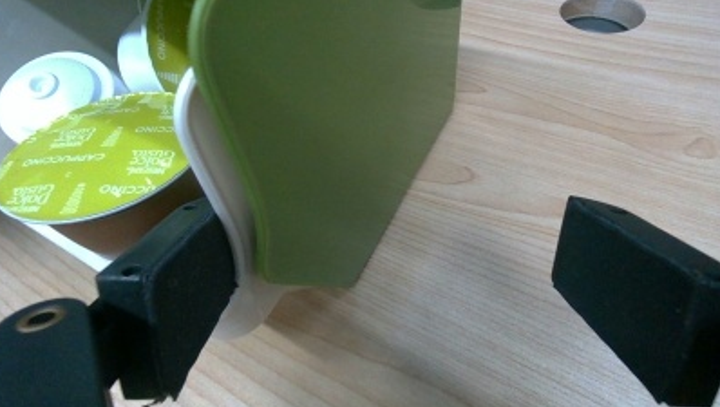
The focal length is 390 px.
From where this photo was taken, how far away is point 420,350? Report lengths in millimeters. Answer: Somewhere near 148 mm.
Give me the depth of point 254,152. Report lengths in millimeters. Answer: Around 72 mm.
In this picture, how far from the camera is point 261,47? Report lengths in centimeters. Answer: 7.2 cm or so.
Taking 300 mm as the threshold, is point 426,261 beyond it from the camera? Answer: no
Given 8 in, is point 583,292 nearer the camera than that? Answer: yes
